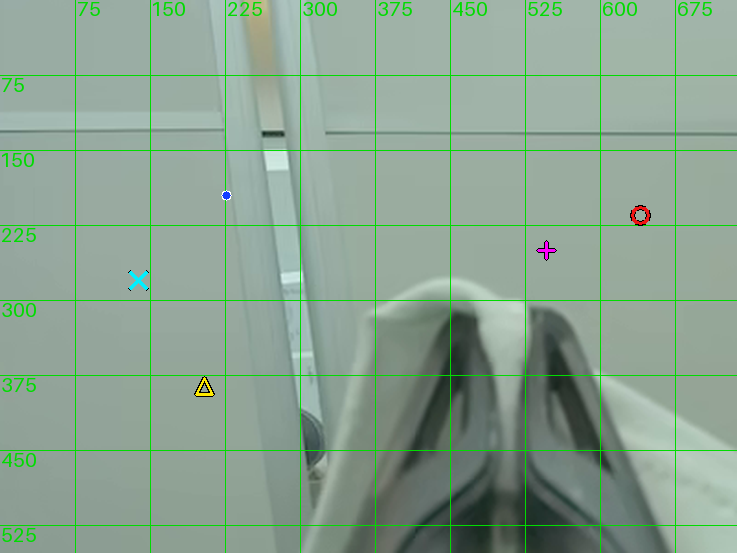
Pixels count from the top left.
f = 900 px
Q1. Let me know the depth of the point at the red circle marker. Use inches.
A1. 37.1 in

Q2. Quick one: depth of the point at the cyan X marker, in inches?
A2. 30.1 in

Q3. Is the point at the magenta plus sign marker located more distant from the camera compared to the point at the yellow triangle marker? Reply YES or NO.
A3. YES

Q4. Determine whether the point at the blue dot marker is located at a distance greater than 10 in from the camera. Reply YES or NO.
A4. YES

